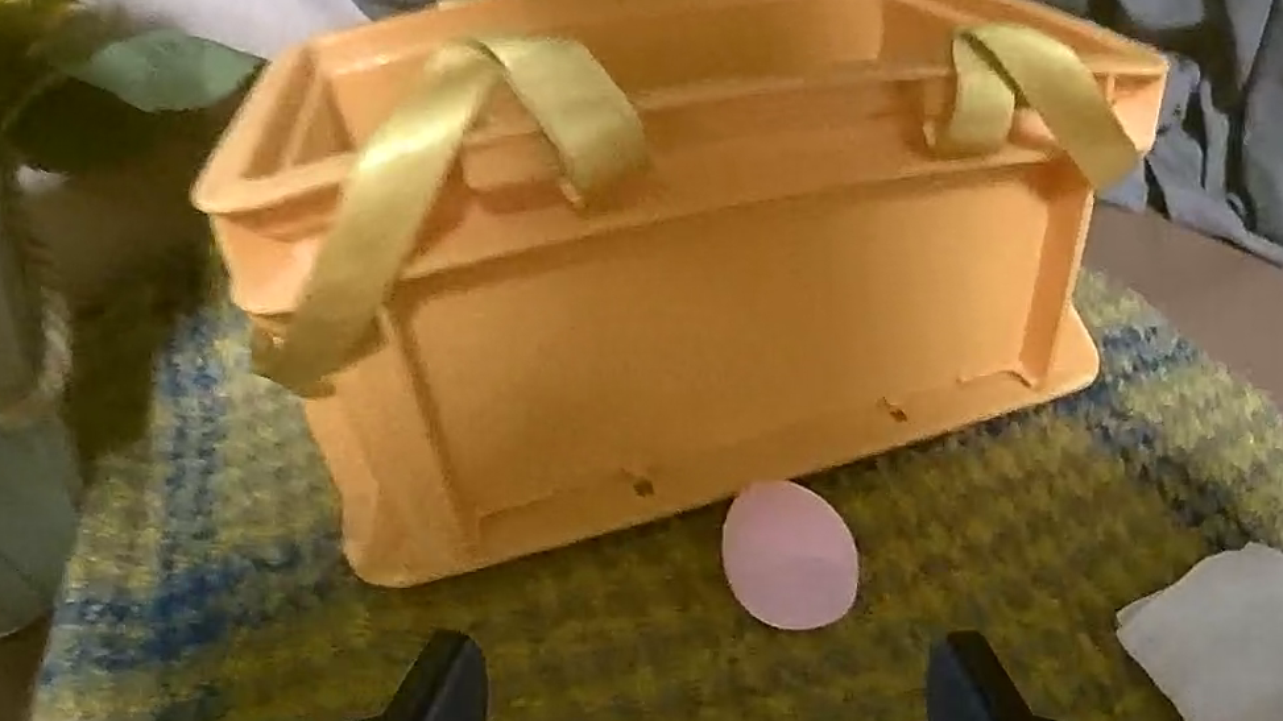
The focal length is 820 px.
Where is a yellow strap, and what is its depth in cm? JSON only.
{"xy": [587, 119], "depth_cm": 16.3}
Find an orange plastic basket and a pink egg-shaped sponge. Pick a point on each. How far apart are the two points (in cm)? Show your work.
Orange plastic basket: pixel (799, 291), depth ~ 23.5 cm
Pink egg-shaped sponge: pixel (793, 564), depth ~ 21.2 cm
Difference across the image ~ 7.6 cm
Depth difference = 23.5 - 21.2 = 2.3 cm
Distance = sqrt(difference across the image**2 + depth difference**2) = sqrt(7.6**2 + 2.3**2) = 7.9 cm
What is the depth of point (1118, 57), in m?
0.210
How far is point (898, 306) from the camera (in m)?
0.253
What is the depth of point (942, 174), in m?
0.221
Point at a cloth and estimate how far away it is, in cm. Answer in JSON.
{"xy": [1240, 642], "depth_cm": 20.3}
